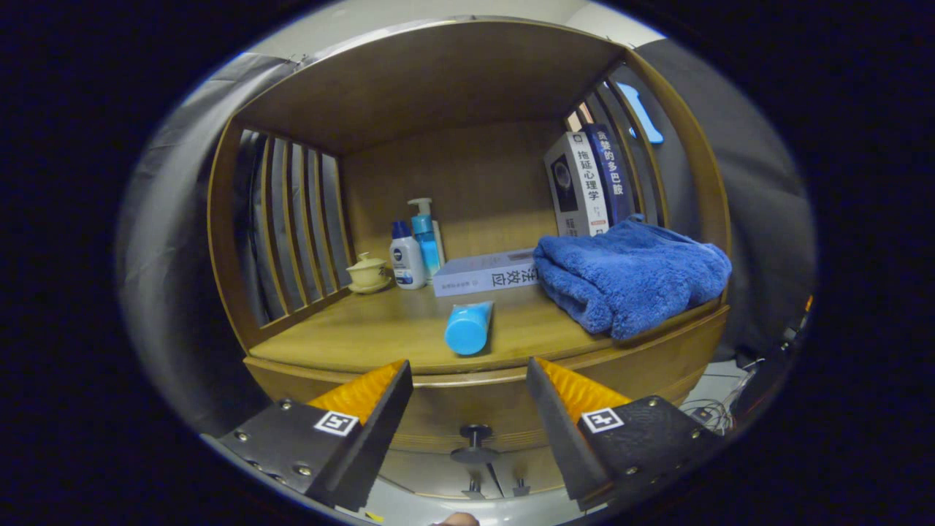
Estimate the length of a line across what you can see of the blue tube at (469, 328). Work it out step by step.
True size ≈ 3.2 cm
Opposite edges: (446, 326), (490, 330)
Apparent size = √((490 - 446)² + (330 - 326)²) = 44 px
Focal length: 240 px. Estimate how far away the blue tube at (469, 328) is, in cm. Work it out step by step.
Distance from the camera = focal length · true size / apparent size = 240 · 3.2 / 44 = 17.5 cm
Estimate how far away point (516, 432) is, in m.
0.16
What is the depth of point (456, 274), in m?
0.34
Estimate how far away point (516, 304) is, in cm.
26.5
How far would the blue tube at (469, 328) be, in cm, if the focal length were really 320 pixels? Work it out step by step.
Distance from the camera = focal length · true size / apparent size = 320 · 3.2 / 44 = 23.3 cm
